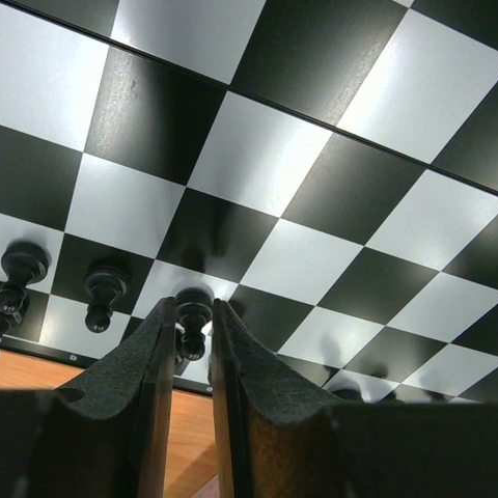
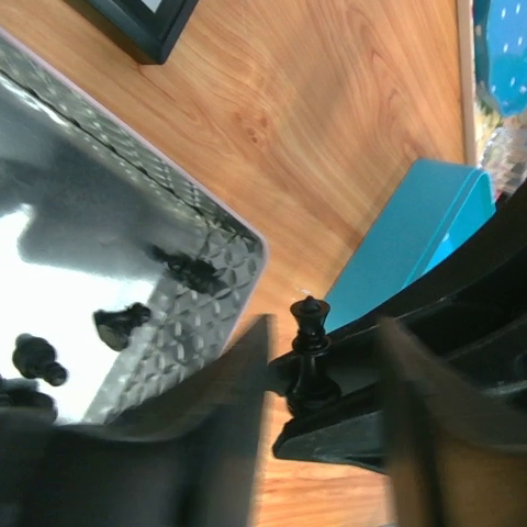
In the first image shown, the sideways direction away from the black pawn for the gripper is right.
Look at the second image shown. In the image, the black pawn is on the left.
